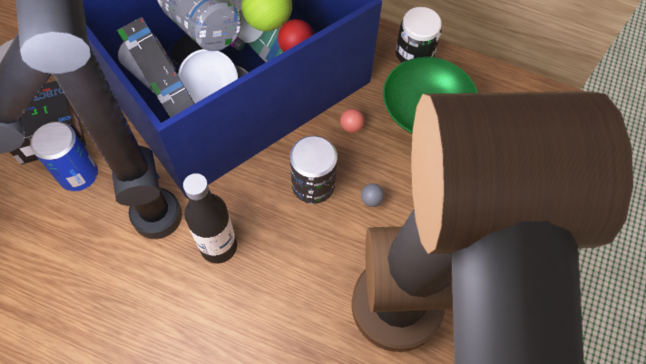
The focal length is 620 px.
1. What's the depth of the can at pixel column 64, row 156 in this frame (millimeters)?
953 millimetres
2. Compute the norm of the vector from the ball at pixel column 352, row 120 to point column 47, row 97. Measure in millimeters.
512 millimetres
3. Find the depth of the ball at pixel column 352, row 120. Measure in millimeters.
1077 millimetres
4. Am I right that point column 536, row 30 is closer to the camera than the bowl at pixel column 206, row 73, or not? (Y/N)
N
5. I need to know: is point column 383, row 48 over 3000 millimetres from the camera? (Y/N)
N
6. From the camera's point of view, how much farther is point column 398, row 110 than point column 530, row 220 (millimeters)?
747 millimetres
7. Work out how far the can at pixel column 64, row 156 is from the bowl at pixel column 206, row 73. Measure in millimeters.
253 millimetres
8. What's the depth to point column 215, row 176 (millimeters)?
1056 millimetres
